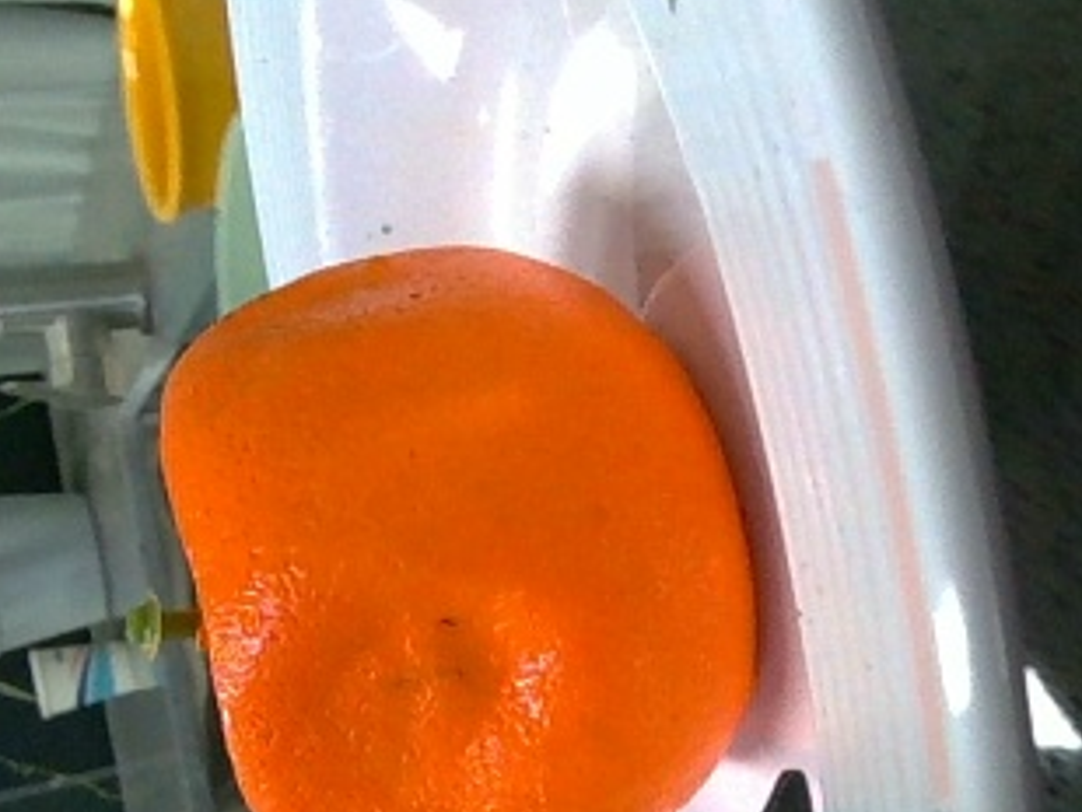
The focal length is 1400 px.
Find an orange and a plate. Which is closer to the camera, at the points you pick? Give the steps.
Orange: at (449, 484), depth ≈ 13.3 cm
Plate: at (551, 1), depth ≈ 16.5 cm
Depths: 13.3 < 16.5
Closer: orange
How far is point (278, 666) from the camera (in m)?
0.128
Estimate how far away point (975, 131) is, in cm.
20.3
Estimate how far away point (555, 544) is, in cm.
13.4
